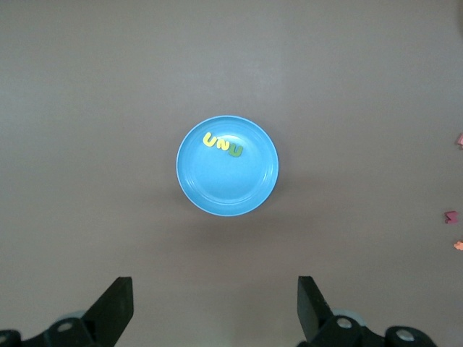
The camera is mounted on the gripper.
- required vertical fingertip shift to the blue plate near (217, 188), wrist frame: up by 0.003 m
- the blue plate distance along gripper axis: 0.405 m
